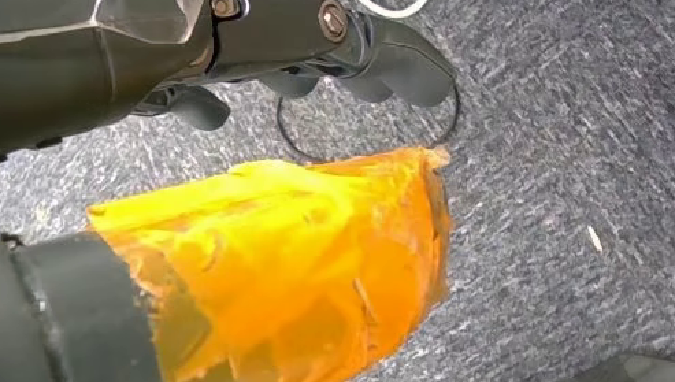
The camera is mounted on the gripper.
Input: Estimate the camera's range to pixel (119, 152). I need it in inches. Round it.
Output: Around 32 inches.
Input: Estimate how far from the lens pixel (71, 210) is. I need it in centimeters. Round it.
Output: Around 86 centimeters.
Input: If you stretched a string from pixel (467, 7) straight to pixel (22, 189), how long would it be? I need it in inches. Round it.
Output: Somewhere around 29 inches.
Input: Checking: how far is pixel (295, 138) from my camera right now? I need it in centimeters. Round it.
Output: About 68 centimeters.
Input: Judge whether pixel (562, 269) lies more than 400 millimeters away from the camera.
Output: yep
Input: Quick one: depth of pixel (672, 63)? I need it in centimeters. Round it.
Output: Approximately 51 centimeters.
